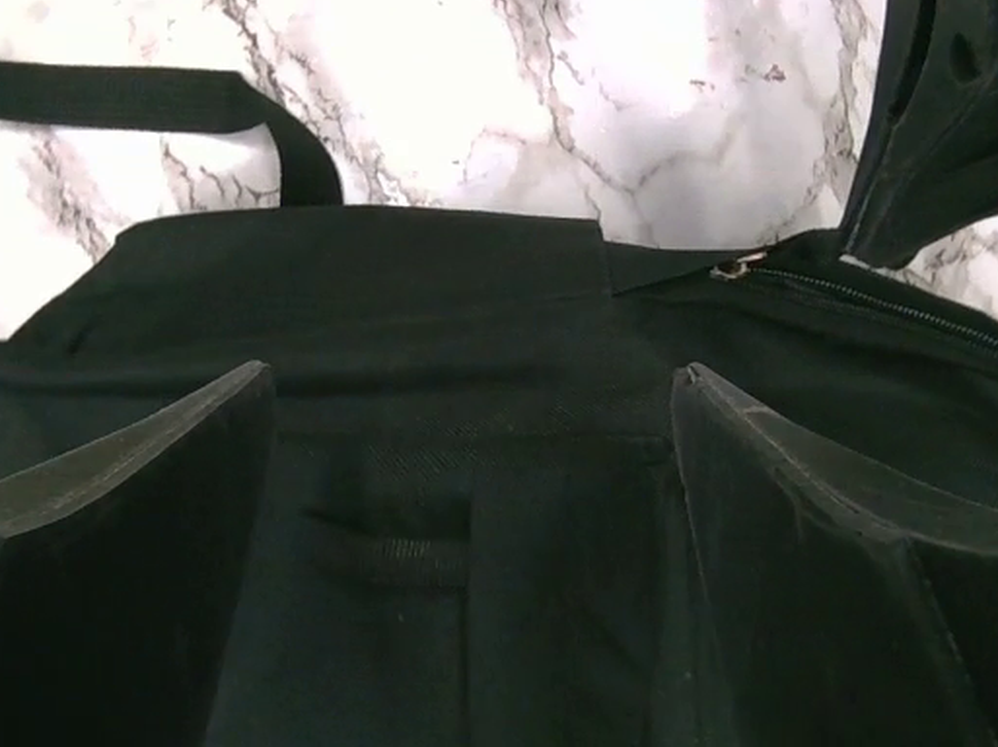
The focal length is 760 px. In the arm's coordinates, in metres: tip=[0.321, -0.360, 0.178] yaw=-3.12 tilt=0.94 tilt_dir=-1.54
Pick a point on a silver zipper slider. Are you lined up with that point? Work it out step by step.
Silver zipper slider: pixel (738, 269)
Going straight down, the gripper lands at: (488, 373)
Offset right in the picture: about 0.072 m
Offset up in the picture: about 0.028 m
Picture right, in the arm's axes = (cos(yaw), sin(yaw)) = (cos(-3.12), sin(-3.12)) = (-1.000, -0.022)
Picture up, in the arm's axes = (-sin(yaw), cos(yaw)) = (0.022, -1.000)
Move = offset right * picture right + offset up * picture up = 0.072 * (-1.000, -0.022) + 0.028 * (0.022, -1.000) = (-0.071, -0.030) m
Goal = tip + move = (0.321, -0.360) + (-0.071, -0.030) = (0.250, -0.390) m
Distance to move = sqrt((-0.071)^2 + (-0.030)^2) = 0.077 m
Lined up (within 0.02 m)? 0.077 >= 0.02, so no
